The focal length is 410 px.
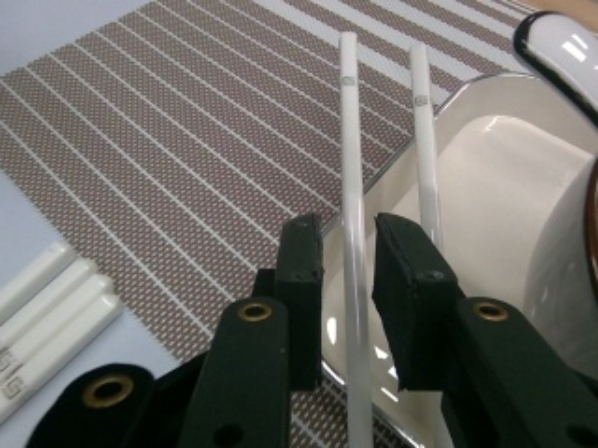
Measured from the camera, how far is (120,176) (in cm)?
16.3

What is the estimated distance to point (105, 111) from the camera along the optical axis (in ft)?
0.597

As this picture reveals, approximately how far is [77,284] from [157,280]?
0.024m

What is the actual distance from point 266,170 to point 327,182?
2.5 cm

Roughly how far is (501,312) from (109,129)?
16.8cm

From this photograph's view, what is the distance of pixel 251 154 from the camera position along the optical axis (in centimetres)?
16.8

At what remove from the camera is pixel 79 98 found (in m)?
0.187

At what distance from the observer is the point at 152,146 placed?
171mm

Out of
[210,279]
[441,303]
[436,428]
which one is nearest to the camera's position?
[441,303]

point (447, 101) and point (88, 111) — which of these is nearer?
point (447, 101)

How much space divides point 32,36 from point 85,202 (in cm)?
11.6

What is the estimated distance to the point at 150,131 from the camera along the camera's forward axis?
6.90 inches

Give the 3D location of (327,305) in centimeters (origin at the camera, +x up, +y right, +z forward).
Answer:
(-2.4, 0.8, 11.8)

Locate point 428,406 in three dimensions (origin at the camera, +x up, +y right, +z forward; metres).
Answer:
(-0.045, 0.032, 0.099)

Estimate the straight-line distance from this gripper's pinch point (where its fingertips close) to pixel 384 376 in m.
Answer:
0.036

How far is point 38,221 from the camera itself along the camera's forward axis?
6.02 inches

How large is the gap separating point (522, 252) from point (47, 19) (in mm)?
255

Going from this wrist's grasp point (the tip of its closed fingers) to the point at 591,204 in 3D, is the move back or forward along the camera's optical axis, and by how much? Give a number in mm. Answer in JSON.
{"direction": "back", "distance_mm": 39}

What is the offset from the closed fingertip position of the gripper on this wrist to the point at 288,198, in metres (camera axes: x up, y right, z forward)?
(0.016, -0.017, 0.045)

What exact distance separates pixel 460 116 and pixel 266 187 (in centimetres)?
8.6

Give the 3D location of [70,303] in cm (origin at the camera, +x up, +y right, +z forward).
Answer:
(-2.5, -7.1, 12.9)

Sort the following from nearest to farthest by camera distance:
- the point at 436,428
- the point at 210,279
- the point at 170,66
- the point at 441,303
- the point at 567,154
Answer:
1. the point at 441,303
2. the point at 436,428
3. the point at 210,279
4. the point at 567,154
5. the point at 170,66

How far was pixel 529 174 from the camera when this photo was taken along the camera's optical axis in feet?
0.524

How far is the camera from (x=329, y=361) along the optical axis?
0.106 metres

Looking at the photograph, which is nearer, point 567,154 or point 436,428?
point 436,428

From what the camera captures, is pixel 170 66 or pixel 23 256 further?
pixel 170 66

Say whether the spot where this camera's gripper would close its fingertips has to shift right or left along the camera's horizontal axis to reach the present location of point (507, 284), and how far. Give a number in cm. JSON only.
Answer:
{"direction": "right", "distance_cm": 5.7}
